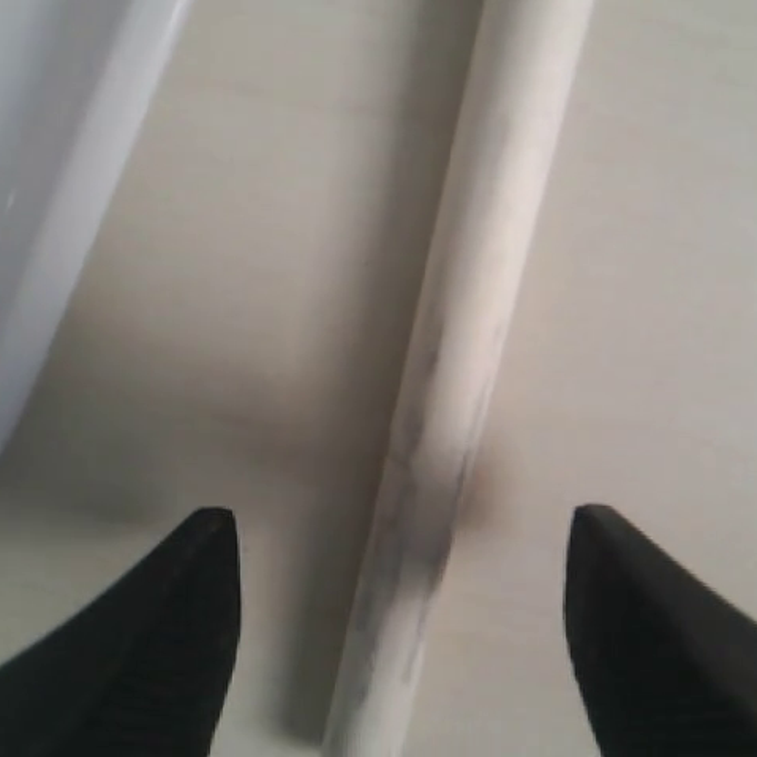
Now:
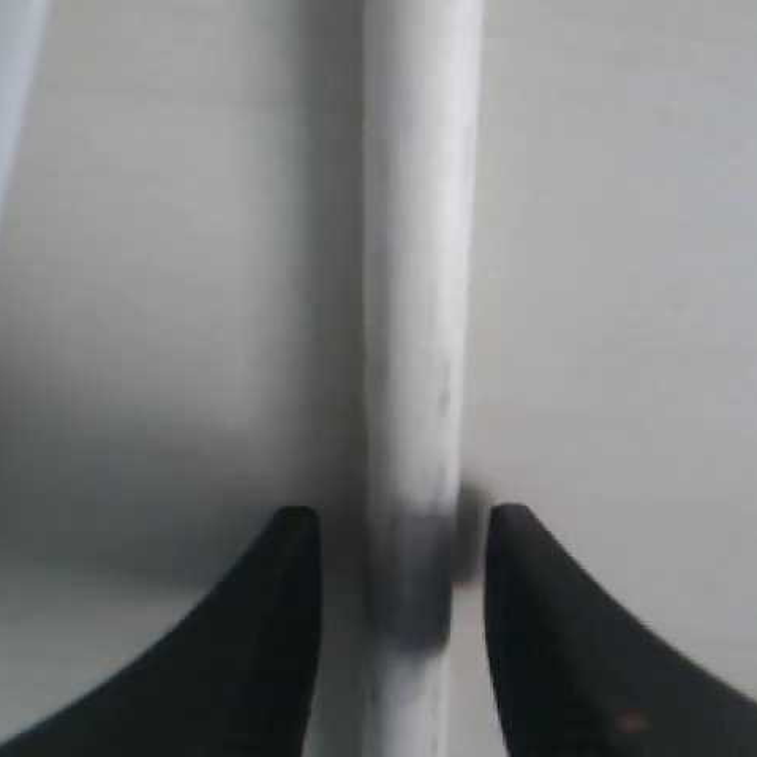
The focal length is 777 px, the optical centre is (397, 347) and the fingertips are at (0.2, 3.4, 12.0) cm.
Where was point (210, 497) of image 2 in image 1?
[248, 460]
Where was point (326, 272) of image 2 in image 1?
[386, 268]
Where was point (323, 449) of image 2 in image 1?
[353, 426]
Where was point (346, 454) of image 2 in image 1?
[370, 435]
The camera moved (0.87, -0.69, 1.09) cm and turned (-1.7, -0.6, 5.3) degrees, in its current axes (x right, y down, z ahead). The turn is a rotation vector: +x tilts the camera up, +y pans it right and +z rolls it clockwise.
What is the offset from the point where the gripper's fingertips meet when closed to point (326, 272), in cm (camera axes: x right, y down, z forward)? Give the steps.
Match in image 1: (386, 268)
Lens distortion: small
Without the rotation = (386, 268) rotated by (1.7, 0.6, -5.3) degrees = (386, 246)
Shift in x = 386 - 326 = 60 px
Pixels from centre = 386 - 397 = -11 px
Depth = (focal length × move right - pixels from centre × move ahead) / shift = (777 × 0.87 - (-11) × 1.09) / 60 = (675.99 - (-11.99)) / 60 = 687.98 / 60 = 11.5 cm
Right of the camera = (x - centre x) × depth / focal length = (326 - 397) × 11.5 / 777 = -1.1 cm
Down from the camera = (y - centre y) × depth / focal length = (272 - 347) × 11.5 / 777 = -1.1 cm
Offset = (right, down, depth) - fingertips = (-1.1, -1.1, 11.5) - (0.2, 3.4, 12.0) = (-1.3, -4.5, -0.5) cm
Would the fingertips close on that exact spot? no
